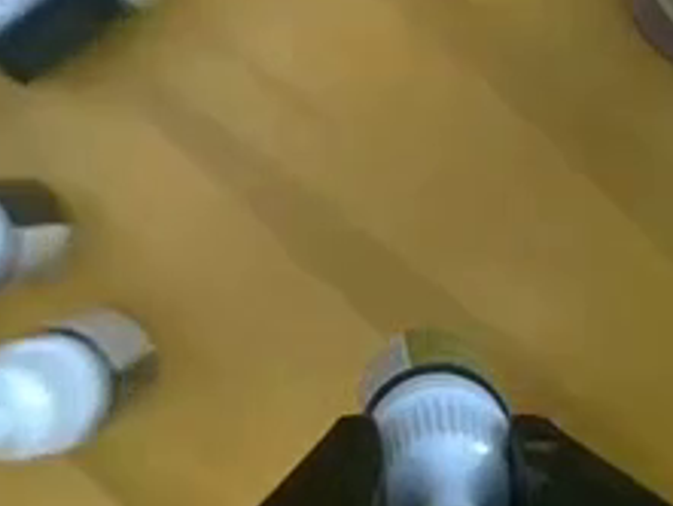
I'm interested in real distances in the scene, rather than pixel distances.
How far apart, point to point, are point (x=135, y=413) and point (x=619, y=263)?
As the crow flies, point (x=135, y=413) to point (x=619, y=263) is 9.2 centimeters.
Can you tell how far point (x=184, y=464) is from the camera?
The depth at point (x=184, y=464) is 18.4 centimeters.
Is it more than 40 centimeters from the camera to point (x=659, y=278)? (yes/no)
No.
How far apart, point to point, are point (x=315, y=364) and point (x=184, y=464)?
From point (x=315, y=364) to point (x=184, y=464) it is 3.2 centimeters.
